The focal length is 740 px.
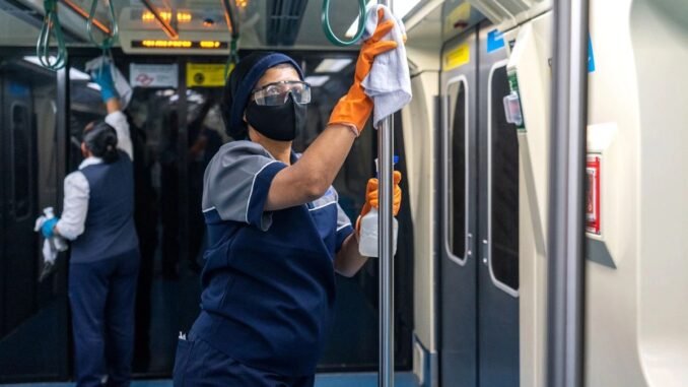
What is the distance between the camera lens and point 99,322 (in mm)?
4434

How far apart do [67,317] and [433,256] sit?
2463 millimetres

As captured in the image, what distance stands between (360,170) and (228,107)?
3007 mm

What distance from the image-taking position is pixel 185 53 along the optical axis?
193 inches

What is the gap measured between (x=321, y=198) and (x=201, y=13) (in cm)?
240

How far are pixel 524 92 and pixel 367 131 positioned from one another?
8.42 feet

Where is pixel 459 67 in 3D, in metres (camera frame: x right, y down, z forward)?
(0.63, -0.69, 4.05)

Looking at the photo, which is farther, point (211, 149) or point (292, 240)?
point (211, 149)

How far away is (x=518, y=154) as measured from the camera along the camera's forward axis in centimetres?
320

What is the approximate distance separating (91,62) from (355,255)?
123 inches

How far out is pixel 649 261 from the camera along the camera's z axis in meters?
1.84

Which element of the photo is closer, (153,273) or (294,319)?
(294,319)

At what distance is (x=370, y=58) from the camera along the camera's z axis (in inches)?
63.5

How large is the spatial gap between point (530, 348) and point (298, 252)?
1.26m

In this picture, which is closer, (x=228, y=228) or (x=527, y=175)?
(x=228, y=228)

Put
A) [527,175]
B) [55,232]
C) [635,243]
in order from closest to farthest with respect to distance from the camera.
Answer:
[635,243] < [527,175] < [55,232]

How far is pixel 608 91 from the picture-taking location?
192 centimetres

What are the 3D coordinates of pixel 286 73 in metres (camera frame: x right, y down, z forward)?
(-0.16, -0.33, 2.02)

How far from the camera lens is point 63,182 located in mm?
4914

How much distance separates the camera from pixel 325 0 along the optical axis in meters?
1.52

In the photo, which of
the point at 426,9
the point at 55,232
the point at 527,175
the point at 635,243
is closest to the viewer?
the point at 635,243

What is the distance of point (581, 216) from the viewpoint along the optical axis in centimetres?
129

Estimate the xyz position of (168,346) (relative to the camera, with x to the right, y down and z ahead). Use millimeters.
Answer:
(-1186, 1038, 5035)
